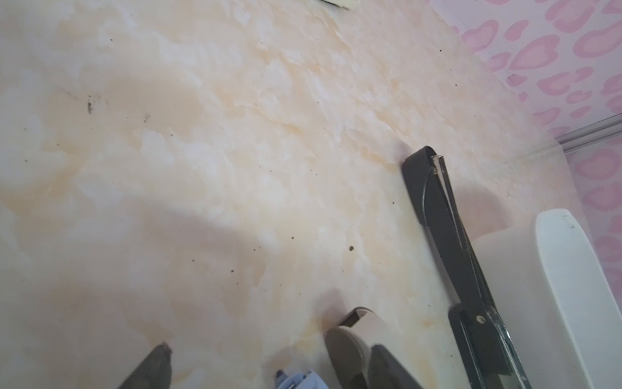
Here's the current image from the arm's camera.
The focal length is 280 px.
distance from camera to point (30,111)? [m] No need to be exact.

0.11

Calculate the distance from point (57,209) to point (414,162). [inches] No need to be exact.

11

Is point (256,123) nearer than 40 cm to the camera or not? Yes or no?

yes

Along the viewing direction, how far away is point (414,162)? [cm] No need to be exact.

28

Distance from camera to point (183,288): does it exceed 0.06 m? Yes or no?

yes

